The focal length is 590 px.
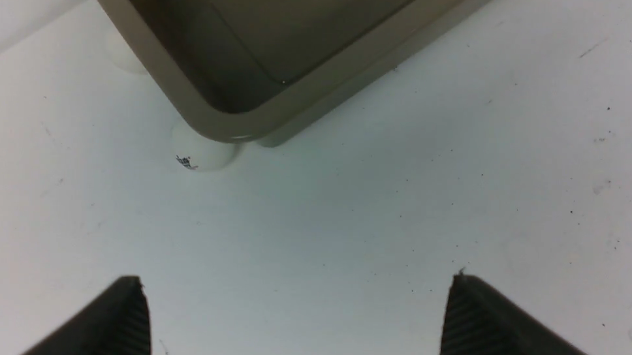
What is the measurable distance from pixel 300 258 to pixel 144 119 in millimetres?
146

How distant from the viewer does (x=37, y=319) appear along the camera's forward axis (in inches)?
13.80

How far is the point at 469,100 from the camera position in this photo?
37.9 cm

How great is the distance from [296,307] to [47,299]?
15.4cm

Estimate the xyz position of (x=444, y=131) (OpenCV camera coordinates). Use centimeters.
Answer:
(8.0, -2.9, 37.3)

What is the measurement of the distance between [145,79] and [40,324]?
0.572ft

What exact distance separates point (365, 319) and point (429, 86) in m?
0.155

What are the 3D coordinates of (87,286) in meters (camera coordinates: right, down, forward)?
(-0.140, 0.067, 0.355)

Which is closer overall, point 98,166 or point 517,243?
point 517,243

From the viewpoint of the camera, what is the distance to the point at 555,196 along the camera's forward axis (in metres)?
0.352

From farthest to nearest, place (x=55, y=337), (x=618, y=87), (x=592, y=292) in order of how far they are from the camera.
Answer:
(x=618, y=87), (x=592, y=292), (x=55, y=337)

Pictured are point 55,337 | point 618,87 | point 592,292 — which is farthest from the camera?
point 618,87

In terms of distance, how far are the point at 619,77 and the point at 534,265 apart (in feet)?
0.440

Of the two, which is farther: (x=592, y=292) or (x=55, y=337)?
(x=592, y=292)

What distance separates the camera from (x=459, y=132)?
37.2cm

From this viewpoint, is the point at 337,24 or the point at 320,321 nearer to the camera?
the point at 320,321

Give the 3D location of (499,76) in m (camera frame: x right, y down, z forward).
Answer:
(0.116, -0.064, 0.383)

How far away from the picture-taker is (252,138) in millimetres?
282

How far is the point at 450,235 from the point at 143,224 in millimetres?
188

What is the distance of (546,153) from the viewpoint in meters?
0.362

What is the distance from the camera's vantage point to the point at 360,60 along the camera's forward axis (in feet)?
0.953

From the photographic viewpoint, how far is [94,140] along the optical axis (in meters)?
0.393

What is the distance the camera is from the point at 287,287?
345mm
